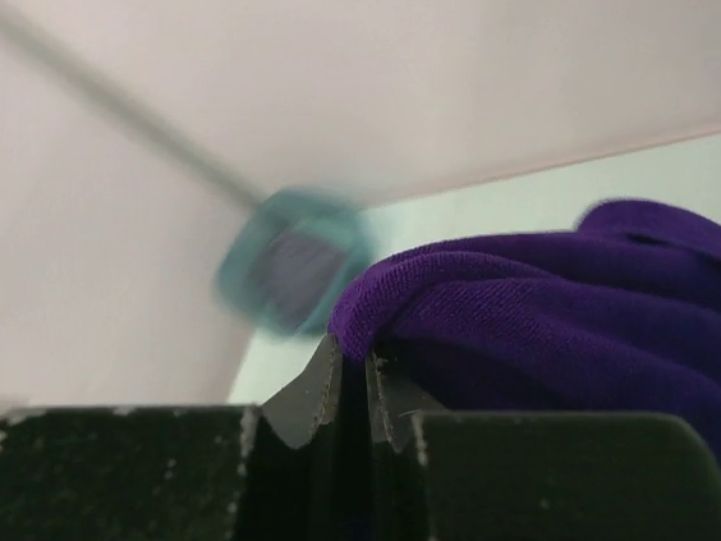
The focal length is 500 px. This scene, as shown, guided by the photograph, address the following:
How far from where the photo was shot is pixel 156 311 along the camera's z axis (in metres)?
0.883

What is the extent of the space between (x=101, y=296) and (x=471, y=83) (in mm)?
679

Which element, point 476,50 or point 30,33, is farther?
point 30,33

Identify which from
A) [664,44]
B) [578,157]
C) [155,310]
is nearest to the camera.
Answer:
[664,44]

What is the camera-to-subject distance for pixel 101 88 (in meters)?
0.814

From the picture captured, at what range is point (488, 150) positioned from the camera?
2.345 feet

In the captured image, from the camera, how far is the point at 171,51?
702 mm

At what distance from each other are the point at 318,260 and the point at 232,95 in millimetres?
312

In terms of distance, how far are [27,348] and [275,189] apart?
0.523 m

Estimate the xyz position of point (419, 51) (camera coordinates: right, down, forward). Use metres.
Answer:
(0.073, -0.268, 0.583)

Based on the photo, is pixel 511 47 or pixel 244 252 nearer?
pixel 511 47

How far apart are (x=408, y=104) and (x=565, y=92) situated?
0.206 meters

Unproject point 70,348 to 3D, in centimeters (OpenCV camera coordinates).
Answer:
(-47.1, 12.7, 77.8)

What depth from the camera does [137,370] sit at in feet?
2.803

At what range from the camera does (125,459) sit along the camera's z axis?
0.114 ft

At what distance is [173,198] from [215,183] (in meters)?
0.098

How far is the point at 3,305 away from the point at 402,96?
26.21 inches

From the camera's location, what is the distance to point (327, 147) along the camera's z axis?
819mm

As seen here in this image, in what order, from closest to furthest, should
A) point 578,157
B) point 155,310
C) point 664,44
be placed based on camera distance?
point 664,44, point 578,157, point 155,310

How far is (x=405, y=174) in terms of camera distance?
2.721 feet

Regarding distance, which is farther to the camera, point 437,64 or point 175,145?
point 175,145

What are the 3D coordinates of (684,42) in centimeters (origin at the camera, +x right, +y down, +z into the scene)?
(33.4, -23.4, 48.2)

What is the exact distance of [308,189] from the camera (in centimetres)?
96.0
